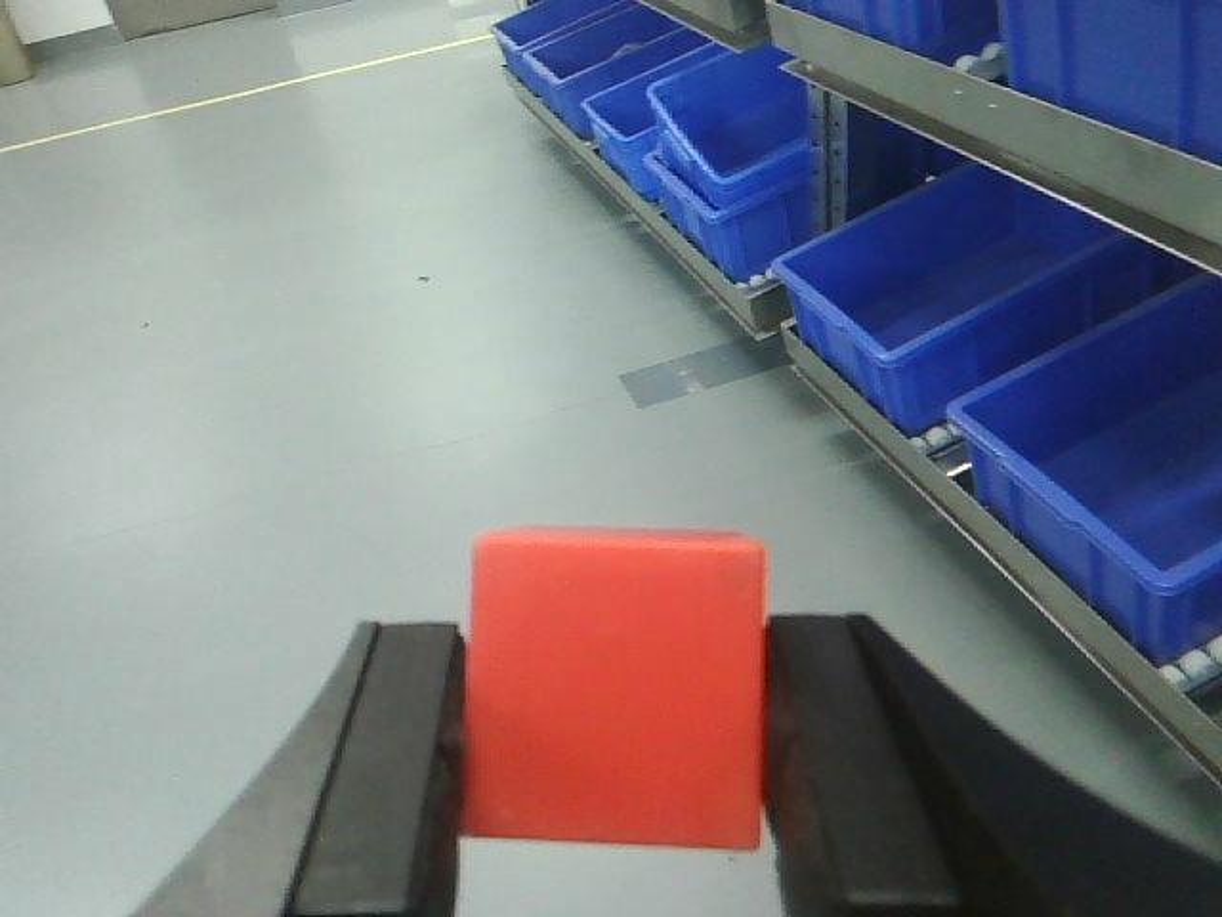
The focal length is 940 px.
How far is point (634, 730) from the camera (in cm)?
10.8
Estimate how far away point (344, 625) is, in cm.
150.2
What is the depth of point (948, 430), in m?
1.327
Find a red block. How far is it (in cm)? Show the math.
Pixel: (617, 648)
Opposite edges: (468, 683), (762, 690)
Span in pixels = sqrt((762 - 468)^2 + (690 - 683)^2) = 294 px
True span: about 3.4 cm
Distance = focal length * true span / span in pixels = 940 * 3.4 / 294 = 10.9 cm
